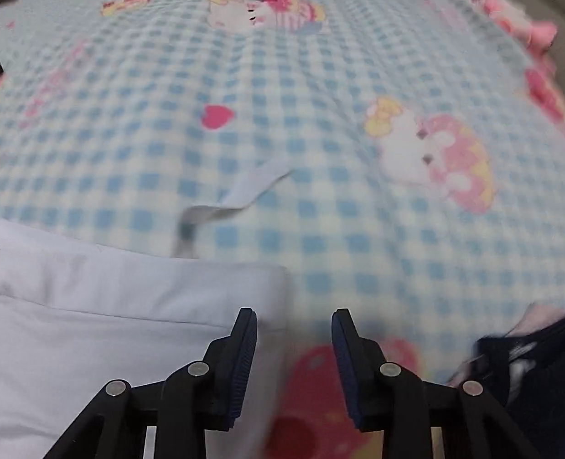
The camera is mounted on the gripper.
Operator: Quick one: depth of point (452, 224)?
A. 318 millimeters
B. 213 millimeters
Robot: B
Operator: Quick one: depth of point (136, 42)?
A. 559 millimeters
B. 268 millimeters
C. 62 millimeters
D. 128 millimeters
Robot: B
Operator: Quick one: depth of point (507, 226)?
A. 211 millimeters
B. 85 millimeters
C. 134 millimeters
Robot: A
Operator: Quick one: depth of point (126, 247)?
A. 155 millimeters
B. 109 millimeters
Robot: A
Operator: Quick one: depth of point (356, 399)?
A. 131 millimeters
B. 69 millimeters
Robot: B
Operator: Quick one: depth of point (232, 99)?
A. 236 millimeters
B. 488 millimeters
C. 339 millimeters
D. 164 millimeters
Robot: A
